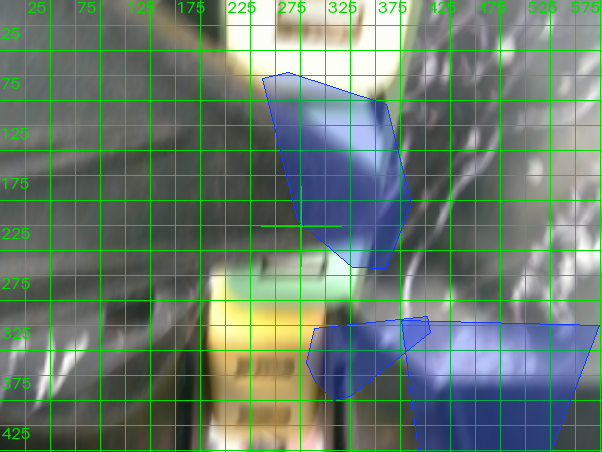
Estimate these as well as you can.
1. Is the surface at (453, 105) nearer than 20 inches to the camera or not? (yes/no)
Yes
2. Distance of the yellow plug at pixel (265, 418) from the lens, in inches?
4.9 inches
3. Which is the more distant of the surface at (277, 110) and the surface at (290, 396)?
The surface at (290, 396)
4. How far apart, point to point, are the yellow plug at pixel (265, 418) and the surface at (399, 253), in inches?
4.9 inches
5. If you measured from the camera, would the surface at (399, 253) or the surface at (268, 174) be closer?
The surface at (268, 174)
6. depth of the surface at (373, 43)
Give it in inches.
3.2 inches
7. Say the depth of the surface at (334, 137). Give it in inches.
3.4 inches
